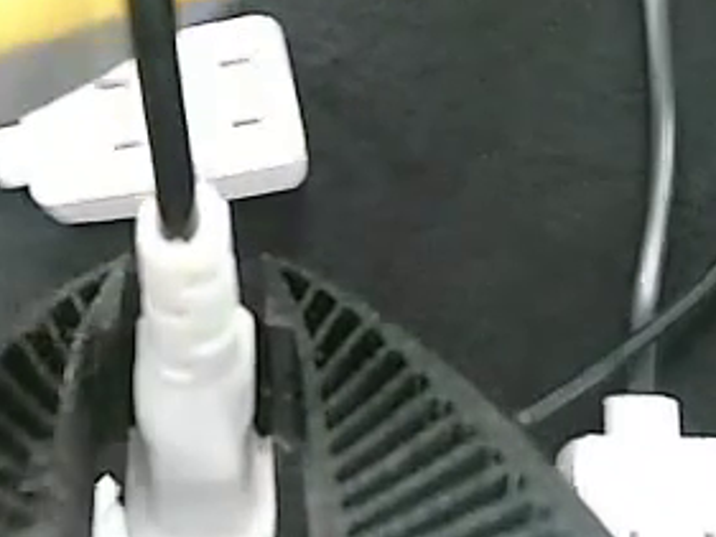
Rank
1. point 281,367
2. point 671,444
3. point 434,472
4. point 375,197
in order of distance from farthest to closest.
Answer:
point 375,197 > point 671,444 > point 281,367 > point 434,472

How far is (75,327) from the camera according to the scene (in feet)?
0.379

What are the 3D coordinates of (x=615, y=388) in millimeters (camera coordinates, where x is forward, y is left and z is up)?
(218, -47, -21)

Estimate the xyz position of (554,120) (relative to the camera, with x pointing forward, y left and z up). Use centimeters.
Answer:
(22.9, -3.9, 2.9)

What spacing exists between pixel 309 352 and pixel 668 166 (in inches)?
5.08

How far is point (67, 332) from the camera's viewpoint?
0.376 ft

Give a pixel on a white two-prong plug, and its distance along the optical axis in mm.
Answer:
[194, 428], 118 mm

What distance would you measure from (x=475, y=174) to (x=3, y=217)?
0.299 ft

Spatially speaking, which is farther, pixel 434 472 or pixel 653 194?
pixel 653 194

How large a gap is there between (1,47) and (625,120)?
0.558ft

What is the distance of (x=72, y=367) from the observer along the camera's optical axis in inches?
4.28

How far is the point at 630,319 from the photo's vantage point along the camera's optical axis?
0.724ft

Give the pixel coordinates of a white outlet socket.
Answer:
(184, 113)

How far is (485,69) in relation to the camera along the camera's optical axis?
0.230 meters

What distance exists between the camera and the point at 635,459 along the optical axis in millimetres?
199

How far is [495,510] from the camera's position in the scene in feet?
0.310

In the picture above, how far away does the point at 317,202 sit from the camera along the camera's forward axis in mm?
223

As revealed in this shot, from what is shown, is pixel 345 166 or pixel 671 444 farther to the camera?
pixel 345 166

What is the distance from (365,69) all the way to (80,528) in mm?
146
